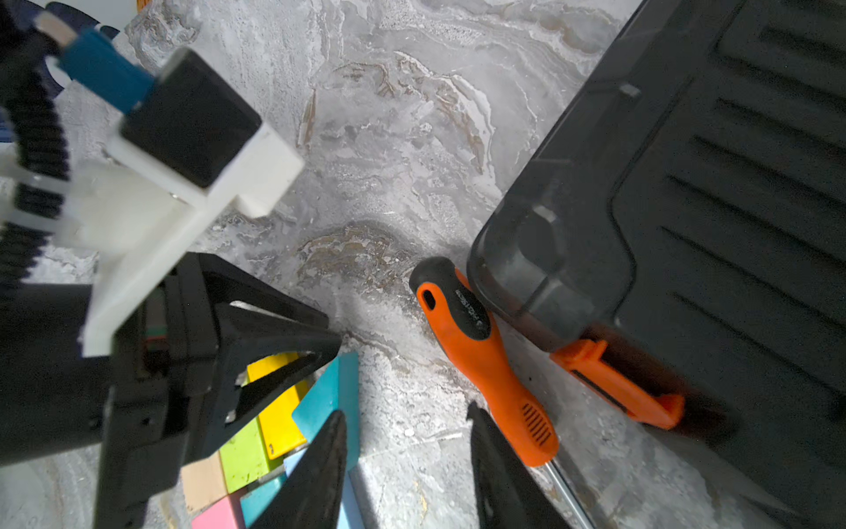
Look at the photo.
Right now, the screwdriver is 0.066 m from the gripper tips.
